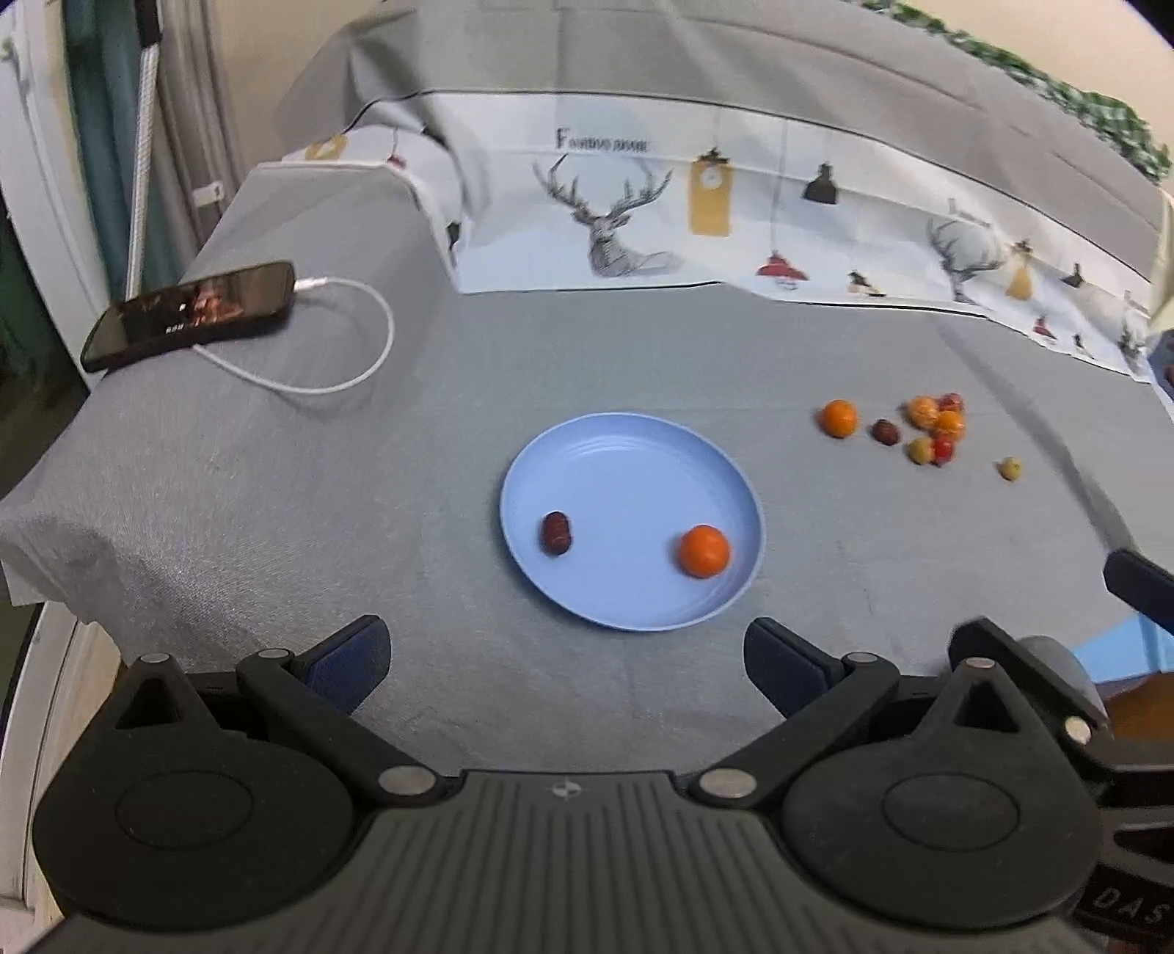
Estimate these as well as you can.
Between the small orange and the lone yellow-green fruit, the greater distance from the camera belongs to the lone yellow-green fruit.
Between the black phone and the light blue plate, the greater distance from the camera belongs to the light blue plate.
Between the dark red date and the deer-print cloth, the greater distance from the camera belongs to the deer-print cloth.
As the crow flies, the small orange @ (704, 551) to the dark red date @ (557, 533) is 104 mm.
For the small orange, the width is 38 mm.
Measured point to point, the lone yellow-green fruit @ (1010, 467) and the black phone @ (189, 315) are 770 mm apart.
